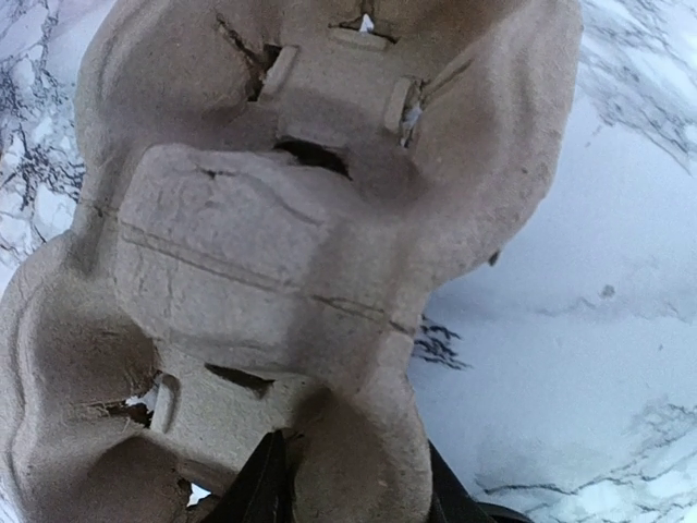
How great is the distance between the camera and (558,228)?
10.5 cm

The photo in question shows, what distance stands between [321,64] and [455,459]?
12.5 centimetres

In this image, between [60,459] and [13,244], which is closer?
[60,459]

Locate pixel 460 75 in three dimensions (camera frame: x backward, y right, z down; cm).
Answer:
(-7.2, 2.6, -4.0)

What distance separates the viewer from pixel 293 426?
0.092 m

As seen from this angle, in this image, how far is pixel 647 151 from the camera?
103 mm

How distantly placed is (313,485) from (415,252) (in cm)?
6.0

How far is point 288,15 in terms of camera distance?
93mm

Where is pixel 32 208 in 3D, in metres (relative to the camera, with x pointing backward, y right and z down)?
(-0.129, -0.138, -0.022)

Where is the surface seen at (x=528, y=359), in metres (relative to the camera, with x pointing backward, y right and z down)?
(-0.103, 0.059, 0.031)

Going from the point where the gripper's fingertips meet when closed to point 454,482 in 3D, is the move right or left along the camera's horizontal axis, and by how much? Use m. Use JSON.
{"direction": "right", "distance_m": 0.023}

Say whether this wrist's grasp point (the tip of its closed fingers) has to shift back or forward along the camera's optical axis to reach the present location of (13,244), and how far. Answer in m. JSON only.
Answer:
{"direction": "forward", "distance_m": 0.036}

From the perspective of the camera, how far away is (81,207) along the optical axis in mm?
65

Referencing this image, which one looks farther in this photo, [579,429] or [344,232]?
[579,429]

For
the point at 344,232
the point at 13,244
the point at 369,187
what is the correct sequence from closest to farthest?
1. the point at 344,232
2. the point at 369,187
3. the point at 13,244

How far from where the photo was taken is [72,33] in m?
0.136

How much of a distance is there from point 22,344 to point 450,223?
9.2 cm

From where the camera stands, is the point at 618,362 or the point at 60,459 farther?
the point at 618,362

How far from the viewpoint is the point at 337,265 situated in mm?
58

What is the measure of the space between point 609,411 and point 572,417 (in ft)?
0.051

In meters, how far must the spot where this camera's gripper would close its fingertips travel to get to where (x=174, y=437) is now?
0.051

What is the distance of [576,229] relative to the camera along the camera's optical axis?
0.343 ft

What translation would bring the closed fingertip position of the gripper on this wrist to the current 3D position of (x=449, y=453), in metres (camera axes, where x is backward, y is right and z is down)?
(-0.010, 0.033, 0.009)

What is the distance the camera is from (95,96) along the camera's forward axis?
0.209 feet

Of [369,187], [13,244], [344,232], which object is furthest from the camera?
[13,244]

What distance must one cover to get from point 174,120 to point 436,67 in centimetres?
6.9

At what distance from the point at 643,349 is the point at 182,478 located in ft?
0.518
